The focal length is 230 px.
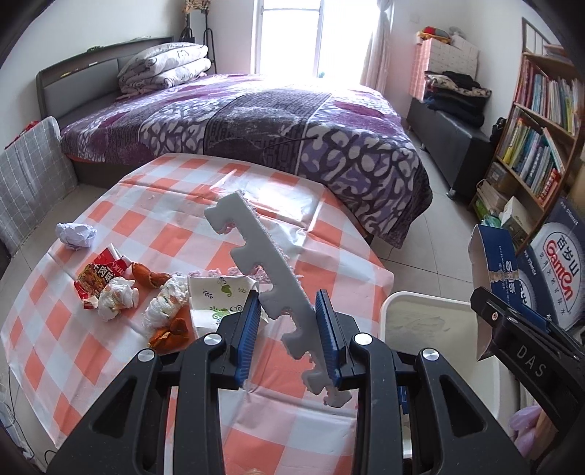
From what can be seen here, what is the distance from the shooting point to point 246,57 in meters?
1.896

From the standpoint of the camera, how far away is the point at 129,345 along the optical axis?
0.202m

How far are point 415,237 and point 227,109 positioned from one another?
771mm

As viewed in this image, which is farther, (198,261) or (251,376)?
(198,261)

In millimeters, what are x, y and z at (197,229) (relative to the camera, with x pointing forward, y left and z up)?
(337, 143, 20)

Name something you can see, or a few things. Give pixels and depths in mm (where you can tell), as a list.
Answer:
- crumpled paper ball [74,235]
- red snack wrapper [97,279]: 215 mm
- checked tablecloth [175,227]: 338 mm
- white foam strip [281,277]: 116 mm

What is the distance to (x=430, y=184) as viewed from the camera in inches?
42.09

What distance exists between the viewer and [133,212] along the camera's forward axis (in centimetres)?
35.5

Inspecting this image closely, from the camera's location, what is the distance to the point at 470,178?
32.90 inches

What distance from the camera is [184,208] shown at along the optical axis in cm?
36.0

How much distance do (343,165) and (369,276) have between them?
0.271 m

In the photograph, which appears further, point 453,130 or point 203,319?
point 453,130

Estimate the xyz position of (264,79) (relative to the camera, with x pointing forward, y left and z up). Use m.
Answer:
(1.142, 0.146, 1.018)

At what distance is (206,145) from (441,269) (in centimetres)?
84.0

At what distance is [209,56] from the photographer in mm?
1875

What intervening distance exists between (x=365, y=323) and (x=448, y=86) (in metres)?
1.747

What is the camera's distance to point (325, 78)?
1.996m

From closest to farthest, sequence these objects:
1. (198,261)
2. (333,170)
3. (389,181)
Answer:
(198,261) → (389,181) → (333,170)
